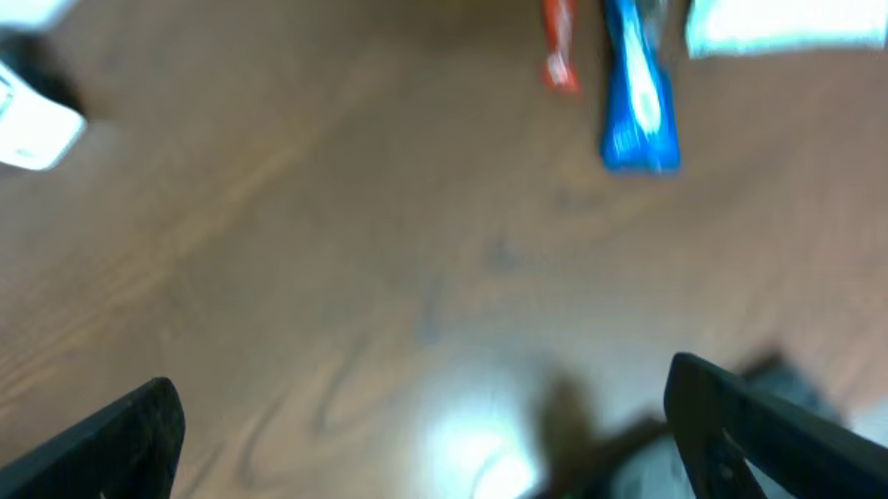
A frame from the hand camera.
Question: How far past the fingertips, in the pointing direction, is the long red foil snack wrapper? I need it in cm. Digits only.
Answer: 38.3

Question: fingertips—the blue packet distance? I need it in cm. Digits only.
Answer: 35.3

Question: How much left-right adjustment before the fingers are lined up with the long red foil snack wrapper? I need it in cm. Digits only. Use signs: + is right.
Answer: +12.7

Question: Tell me whether the long red foil snack wrapper is above or below the gripper axis in the wrist view, and how far. I need it in cm. Digits only. Positive means down.
Answer: -6.7

